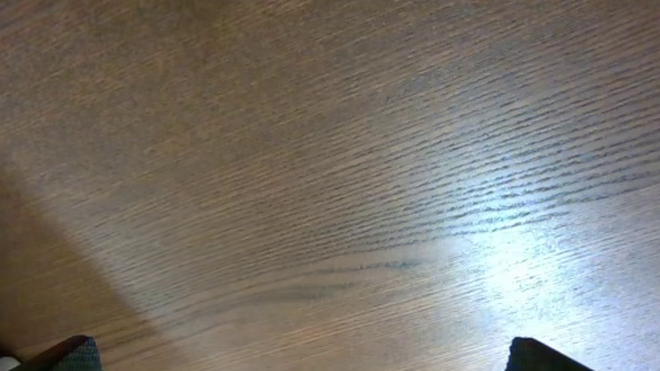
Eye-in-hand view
Range to pixel (337, 304)? Use inches.
9.0 inches or so.
Quick one: depth of pixel (51, 286)? Use inches.
Its depth is about 8.3 inches.
Tell which is farther away: pixel (98, 173) or pixel (232, 369).
The more distant is pixel (232, 369).
